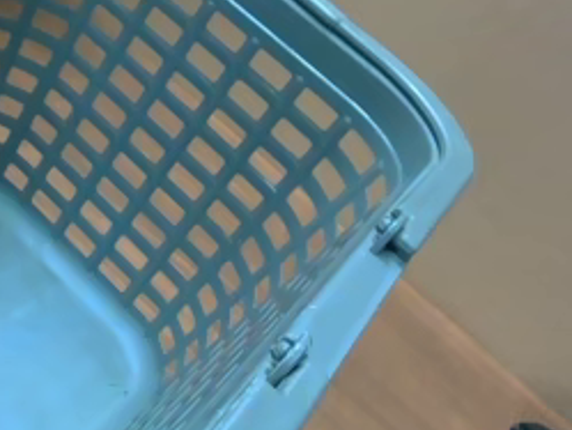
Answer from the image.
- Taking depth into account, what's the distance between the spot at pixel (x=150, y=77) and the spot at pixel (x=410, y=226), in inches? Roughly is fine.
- around 9 in
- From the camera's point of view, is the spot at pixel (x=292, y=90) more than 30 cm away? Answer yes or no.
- yes
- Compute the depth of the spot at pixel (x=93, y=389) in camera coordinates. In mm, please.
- around 461 mm
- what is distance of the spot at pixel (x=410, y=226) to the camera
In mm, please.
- around 295 mm
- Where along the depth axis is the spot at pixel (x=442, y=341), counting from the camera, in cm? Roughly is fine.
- around 82 cm
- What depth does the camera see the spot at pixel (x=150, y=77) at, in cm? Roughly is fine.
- around 45 cm
